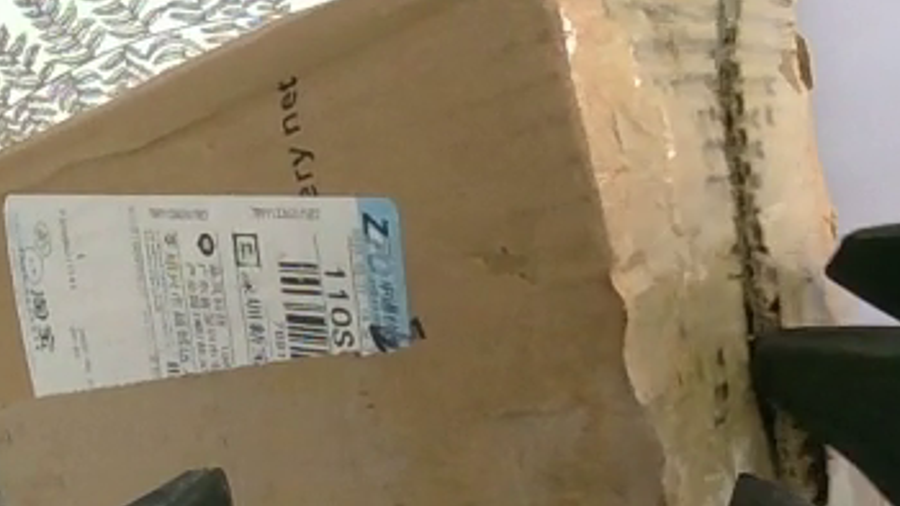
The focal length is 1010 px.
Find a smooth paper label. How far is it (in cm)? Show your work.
Location: (140, 288)
Endpoints: (199, 198), (220, 369)
Span in pixels = √((220 - 199)² + (369 - 198)²) = 172 px
Physical span ≈ 3.5 cm
Depth = focal length × physical span / span in pixels = 1010 × 3.5 / 172 = 20.6 cm
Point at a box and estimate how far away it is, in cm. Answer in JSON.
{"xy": [513, 175], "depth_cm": 15.6}
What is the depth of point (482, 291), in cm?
16.5
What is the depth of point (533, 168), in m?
0.154
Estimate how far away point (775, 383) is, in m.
0.188
